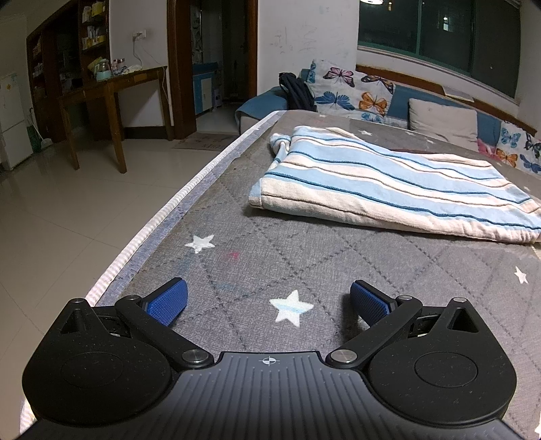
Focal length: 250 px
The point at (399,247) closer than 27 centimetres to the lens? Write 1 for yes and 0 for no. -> 1
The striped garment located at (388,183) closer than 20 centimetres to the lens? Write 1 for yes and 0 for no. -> 0
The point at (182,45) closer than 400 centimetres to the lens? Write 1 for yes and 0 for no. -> 1
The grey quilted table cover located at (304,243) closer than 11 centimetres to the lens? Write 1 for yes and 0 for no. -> 0
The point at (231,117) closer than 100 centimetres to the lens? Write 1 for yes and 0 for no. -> 0
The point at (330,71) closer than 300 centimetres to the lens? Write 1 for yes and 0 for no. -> 1
